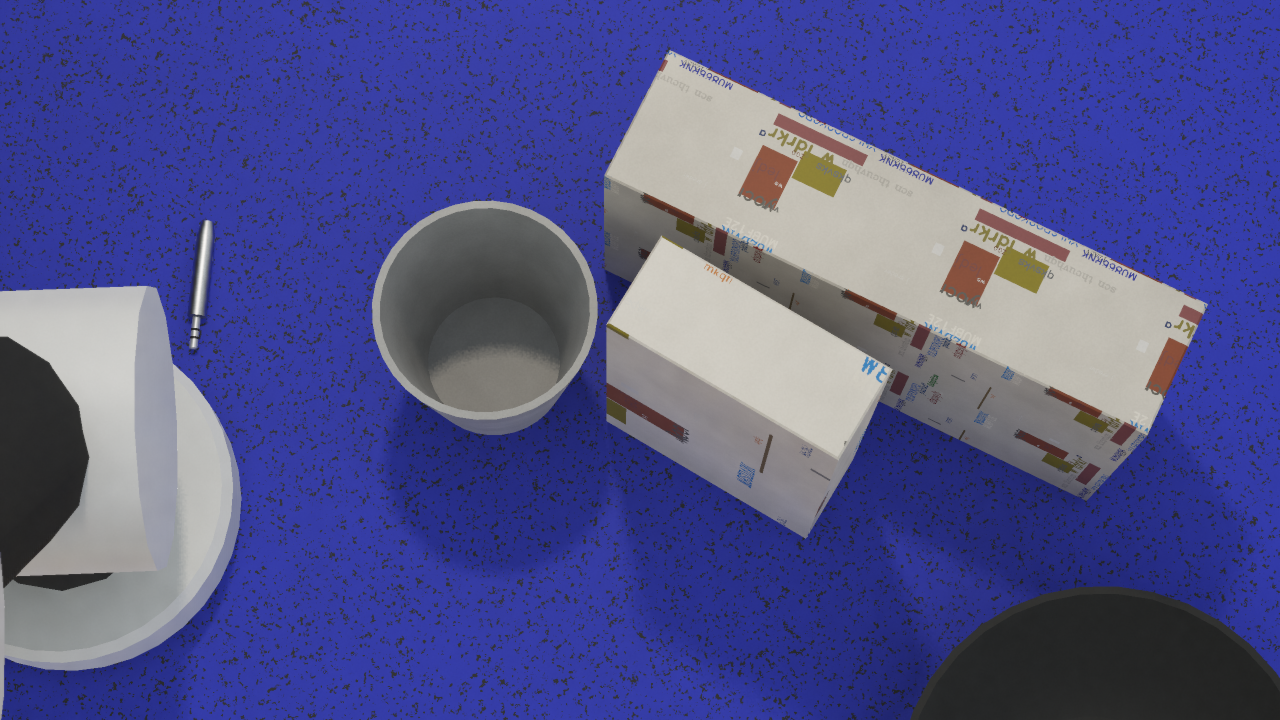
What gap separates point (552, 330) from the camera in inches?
47.87

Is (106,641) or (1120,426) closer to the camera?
(1120,426)

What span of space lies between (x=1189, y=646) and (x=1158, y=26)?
27.2cm

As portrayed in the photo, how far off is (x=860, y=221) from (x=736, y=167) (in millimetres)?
51

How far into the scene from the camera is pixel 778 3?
1.254m

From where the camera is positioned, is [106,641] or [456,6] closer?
[106,641]

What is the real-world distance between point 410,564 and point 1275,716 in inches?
13.91

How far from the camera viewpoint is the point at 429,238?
3.749 ft

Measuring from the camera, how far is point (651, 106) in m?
1.095

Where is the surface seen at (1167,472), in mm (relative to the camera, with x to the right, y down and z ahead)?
(219, 47, 1211)

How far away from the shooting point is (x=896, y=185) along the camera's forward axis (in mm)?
1090

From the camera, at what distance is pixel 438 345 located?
3.986ft

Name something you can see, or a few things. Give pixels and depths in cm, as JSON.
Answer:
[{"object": "box", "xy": [737, 386], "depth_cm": 103.7}]

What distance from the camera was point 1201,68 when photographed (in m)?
1.249

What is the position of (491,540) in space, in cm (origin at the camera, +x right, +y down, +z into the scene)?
(-6.1, 7.4, 120.1)

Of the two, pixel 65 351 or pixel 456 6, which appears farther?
pixel 456 6

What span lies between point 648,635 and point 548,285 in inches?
5.86

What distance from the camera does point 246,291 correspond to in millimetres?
1223
